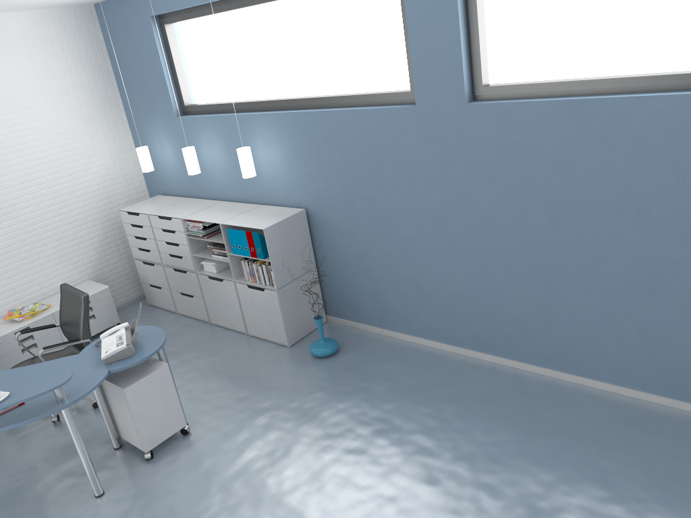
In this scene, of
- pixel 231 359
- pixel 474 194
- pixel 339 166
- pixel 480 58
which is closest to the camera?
pixel 480 58

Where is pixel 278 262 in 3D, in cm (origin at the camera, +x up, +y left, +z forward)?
(-3, 58, 517)

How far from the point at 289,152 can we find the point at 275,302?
4.36 ft

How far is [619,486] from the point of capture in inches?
132

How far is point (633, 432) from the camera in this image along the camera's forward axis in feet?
12.3

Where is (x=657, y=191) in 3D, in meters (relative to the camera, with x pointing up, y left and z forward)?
(0.39, -1.80, 3.46)

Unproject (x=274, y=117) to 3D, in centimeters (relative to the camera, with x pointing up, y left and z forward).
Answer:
(123, 61, 519)

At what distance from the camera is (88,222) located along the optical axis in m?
6.46

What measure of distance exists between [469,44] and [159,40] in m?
3.33

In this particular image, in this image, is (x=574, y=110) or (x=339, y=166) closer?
(x=574, y=110)

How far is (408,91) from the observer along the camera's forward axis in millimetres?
4352

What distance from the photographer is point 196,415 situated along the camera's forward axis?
15.3 feet

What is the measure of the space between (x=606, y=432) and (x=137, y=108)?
5440 mm

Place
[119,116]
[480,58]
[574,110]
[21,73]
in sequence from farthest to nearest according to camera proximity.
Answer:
[119,116] > [21,73] > [480,58] > [574,110]

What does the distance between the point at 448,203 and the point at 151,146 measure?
370 centimetres

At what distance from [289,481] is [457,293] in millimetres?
1886

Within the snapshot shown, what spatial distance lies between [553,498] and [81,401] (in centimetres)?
385

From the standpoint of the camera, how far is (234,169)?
581 centimetres

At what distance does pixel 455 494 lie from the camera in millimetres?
3493

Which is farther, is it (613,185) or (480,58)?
(480,58)

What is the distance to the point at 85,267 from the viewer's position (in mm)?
6502

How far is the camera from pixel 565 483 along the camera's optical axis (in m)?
3.44

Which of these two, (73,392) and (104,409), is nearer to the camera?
(73,392)
